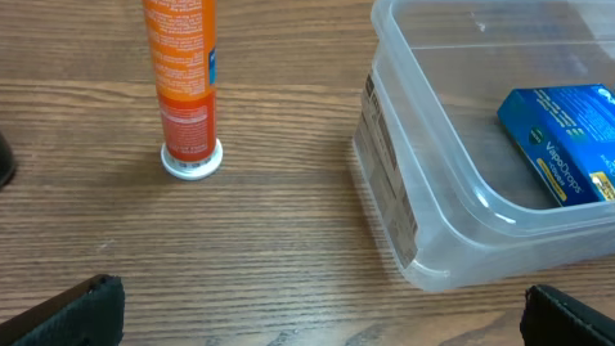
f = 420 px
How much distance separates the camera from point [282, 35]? 12.7 inches
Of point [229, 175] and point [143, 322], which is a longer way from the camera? point [229, 175]
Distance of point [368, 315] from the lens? 8.3 inches
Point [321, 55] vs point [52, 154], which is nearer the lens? point [52, 154]
